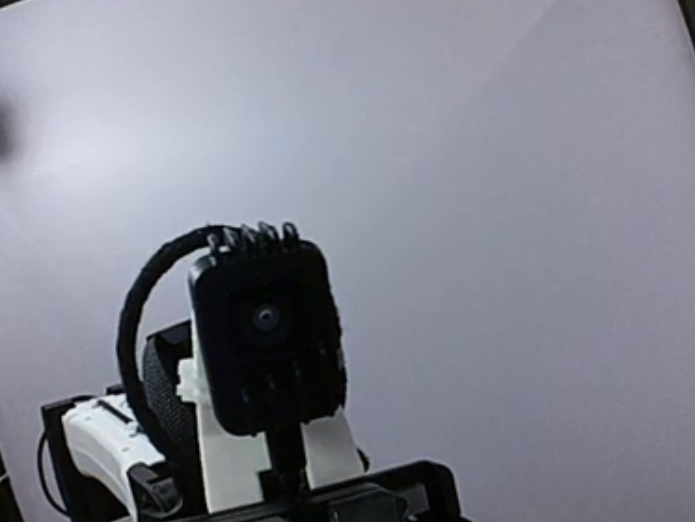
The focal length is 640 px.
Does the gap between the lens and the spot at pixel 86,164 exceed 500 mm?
yes
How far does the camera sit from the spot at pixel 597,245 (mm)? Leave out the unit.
732
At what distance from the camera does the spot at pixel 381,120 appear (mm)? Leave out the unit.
717
